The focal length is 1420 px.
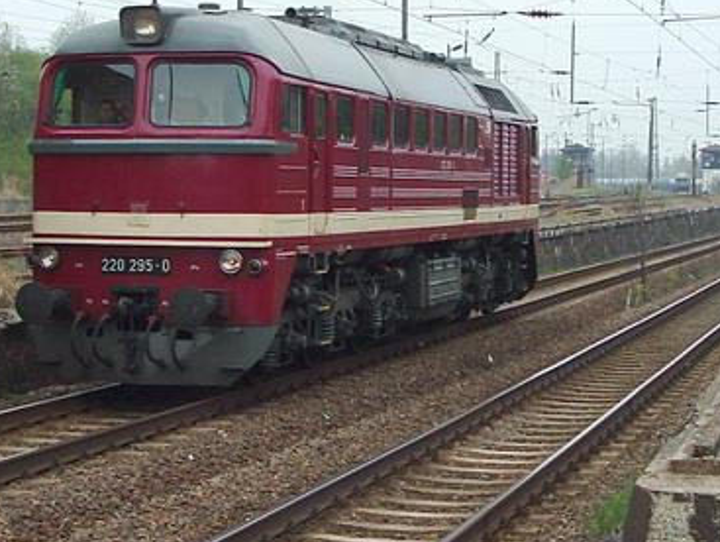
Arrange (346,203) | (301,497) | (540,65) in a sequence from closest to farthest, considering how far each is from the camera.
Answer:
(301,497), (346,203), (540,65)

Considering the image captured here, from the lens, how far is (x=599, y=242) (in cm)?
3932

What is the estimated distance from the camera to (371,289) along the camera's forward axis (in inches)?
643

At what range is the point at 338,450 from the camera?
1167 cm

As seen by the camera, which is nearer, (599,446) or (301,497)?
(301,497)

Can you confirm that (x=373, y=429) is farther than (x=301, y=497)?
Yes

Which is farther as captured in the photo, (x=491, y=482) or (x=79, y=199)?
(x=79, y=199)

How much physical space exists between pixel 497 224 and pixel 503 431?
27.7 feet

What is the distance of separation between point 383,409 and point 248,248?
2.25 m

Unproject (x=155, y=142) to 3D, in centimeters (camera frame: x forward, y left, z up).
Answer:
(1304, 188, 118)

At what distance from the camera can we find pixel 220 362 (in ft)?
42.9

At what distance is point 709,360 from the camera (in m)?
19.1

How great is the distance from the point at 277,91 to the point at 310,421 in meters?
3.04

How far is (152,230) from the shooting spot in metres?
13.0

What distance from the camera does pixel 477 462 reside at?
11.5 metres

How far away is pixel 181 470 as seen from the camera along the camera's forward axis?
418 inches

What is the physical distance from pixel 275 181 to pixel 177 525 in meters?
4.77

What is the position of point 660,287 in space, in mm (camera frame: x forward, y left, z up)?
(31384, -6602, -360)

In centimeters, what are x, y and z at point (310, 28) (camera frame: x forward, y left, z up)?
(1535, 53, 263)

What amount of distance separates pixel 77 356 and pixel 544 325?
35.5ft

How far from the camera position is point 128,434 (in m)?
11.6

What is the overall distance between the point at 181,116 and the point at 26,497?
470cm

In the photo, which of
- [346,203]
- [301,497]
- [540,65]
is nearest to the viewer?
[301,497]
